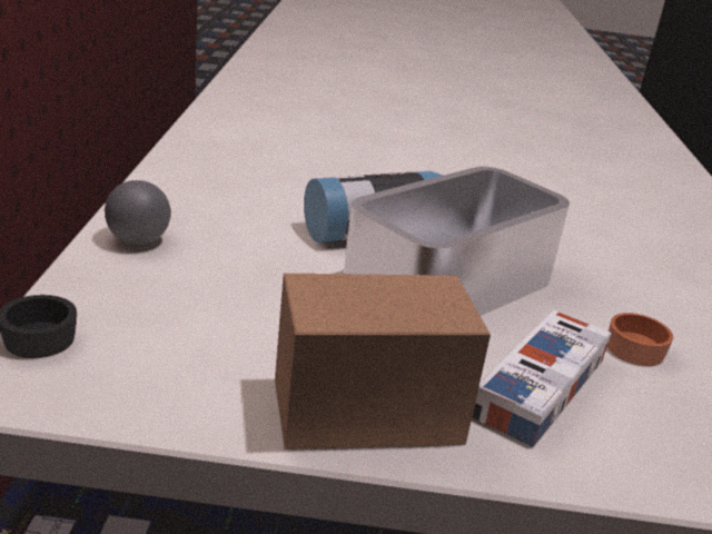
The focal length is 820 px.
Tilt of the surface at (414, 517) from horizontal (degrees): 90°
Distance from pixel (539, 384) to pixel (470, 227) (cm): 19.8 cm
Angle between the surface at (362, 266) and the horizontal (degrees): 90°
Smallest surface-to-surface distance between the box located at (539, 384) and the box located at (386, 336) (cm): 0.8 cm
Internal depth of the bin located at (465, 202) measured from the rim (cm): 5.3 cm
